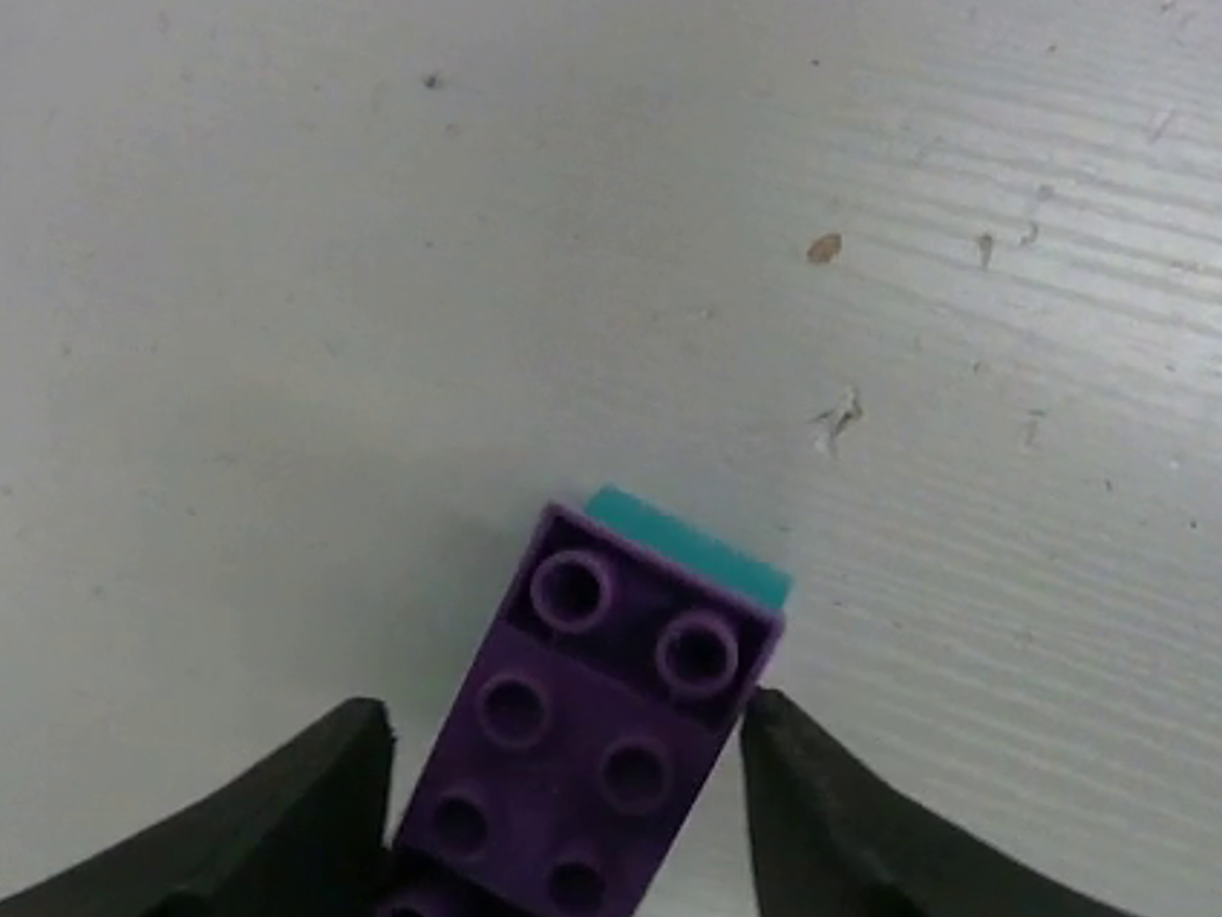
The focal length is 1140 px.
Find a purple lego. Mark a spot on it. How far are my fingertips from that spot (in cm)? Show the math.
Where the fingertips would meet: at (564, 718), depth ≈ 14.9 cm
Purple lego: at (609, 684), depth ≈ 13.9 cm
Ahead = object depth - fingertip depth = 13.9 - 14.9 = -1.0 cm
Right of the fingertips ≈ 0.6 cm
Down from the fingertips ≈ -0.5 cm
Total distance = √(ahead² + right² + down²) = √((-1.0)² + 0.6² + (-0.5)²) = 1.3 cm
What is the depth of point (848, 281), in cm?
18.0
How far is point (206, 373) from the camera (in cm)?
20.0
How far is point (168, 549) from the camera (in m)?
0.205
